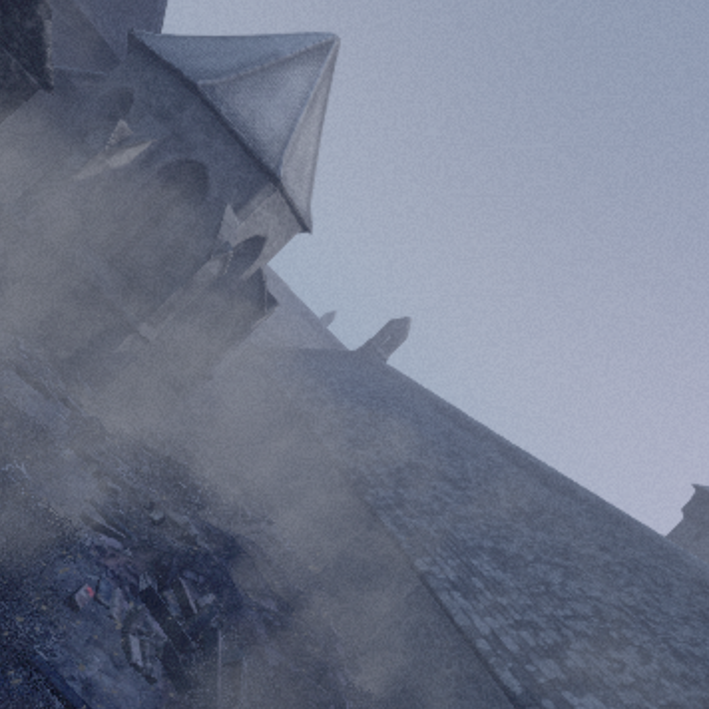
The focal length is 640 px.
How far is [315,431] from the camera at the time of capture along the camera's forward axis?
29.1 metres

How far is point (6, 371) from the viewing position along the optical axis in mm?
14427

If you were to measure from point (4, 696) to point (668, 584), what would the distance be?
1677 centimetres

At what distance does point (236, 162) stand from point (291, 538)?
40.0 ft

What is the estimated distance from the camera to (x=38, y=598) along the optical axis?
7.95 m

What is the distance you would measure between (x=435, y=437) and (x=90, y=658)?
2349 cm

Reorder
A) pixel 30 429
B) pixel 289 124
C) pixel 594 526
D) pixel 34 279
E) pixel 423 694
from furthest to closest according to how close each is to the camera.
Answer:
1. pixel 594 526
2. pixel 289 124
3. pixel 34 279
4. pixel 423 694
5. pixel 30 429

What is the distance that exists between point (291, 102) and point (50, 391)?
32.9 feet

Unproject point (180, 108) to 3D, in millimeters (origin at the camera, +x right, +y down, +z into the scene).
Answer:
(-4159, -5934, 16905)

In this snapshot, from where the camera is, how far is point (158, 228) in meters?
17.6

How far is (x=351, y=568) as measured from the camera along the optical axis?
19.6m

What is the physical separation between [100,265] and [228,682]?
1166 cm

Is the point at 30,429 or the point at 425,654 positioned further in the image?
the point at 425,654

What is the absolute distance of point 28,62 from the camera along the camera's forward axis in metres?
9.31

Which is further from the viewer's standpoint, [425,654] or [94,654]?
[425,654]

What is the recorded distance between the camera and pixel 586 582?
54.9 feet

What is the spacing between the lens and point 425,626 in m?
15.5

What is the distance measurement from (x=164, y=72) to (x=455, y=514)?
598 inches

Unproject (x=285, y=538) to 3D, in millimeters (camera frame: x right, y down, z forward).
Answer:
(-2078, 5858, 19844)

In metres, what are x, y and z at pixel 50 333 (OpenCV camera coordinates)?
(-7.56, -0.42, 17.11)

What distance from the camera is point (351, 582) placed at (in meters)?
19.0

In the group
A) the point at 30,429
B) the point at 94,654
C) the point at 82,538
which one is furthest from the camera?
the point at 30,429

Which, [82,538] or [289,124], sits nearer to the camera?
[82,538]
